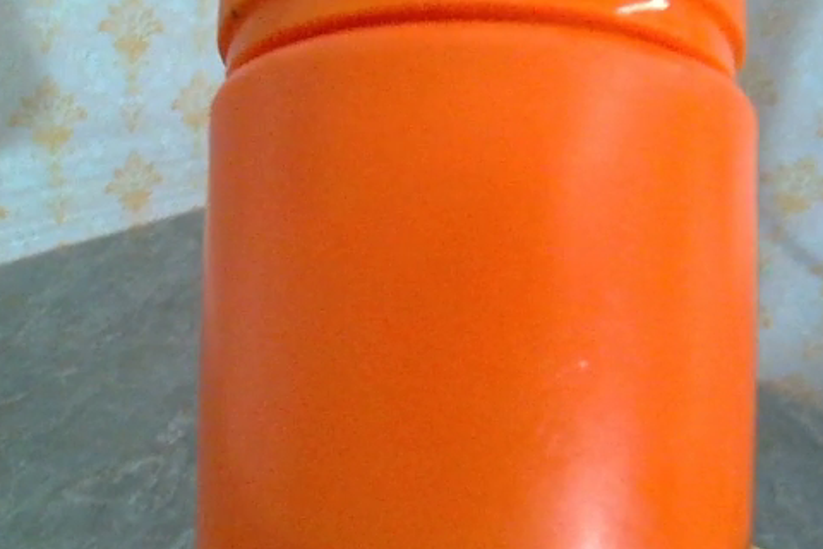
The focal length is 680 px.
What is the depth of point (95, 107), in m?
0.506
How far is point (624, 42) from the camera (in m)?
0.053
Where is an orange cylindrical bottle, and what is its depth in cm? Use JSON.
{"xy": [480, 335], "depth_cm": 5.0}
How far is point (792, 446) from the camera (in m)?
0.505
